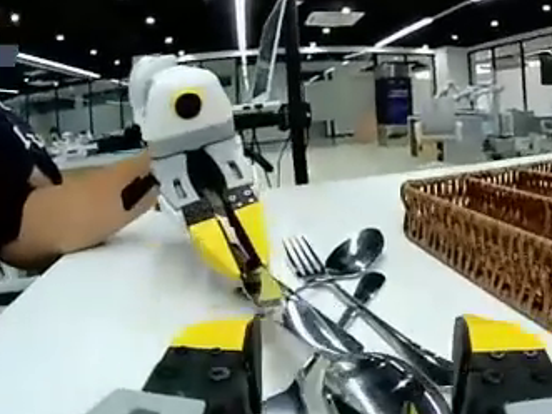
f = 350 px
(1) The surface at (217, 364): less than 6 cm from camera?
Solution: no
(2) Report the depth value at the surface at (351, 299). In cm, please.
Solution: 23.1 cm from the camera.
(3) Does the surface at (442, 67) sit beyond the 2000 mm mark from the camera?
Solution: yes
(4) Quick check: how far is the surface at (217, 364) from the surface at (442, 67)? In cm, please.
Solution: Roughly 587.3 cm in a straight line.
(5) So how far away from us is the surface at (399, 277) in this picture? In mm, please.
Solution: That's 259 mm.
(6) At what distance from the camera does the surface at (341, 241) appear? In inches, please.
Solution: Roughly 13.9 in.
